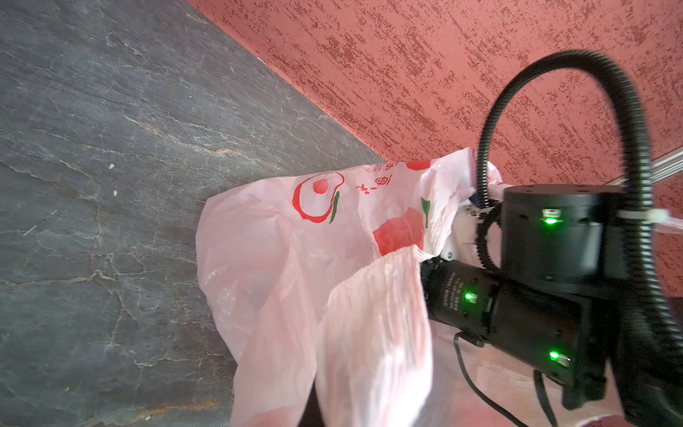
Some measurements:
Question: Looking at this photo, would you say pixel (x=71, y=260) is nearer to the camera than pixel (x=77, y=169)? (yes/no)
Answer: yes

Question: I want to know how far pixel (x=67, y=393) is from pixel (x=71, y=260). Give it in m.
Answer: around 0.09 m

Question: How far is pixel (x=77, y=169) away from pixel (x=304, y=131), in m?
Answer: around 0.32 m

